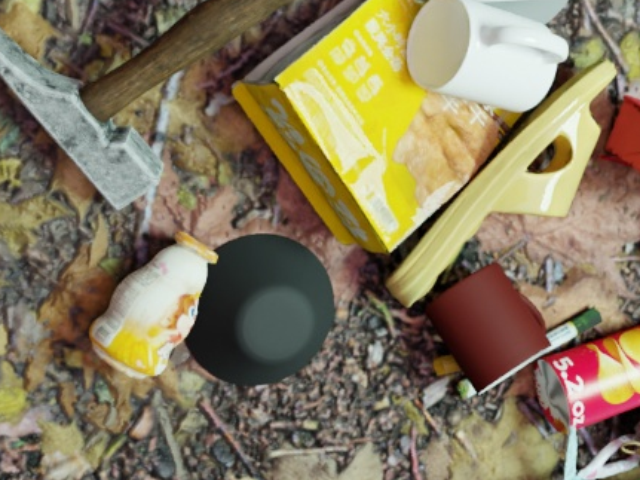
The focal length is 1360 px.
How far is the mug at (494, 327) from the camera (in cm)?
112.8
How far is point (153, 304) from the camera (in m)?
0.983
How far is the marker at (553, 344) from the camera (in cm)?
118.7
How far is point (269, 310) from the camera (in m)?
1.033
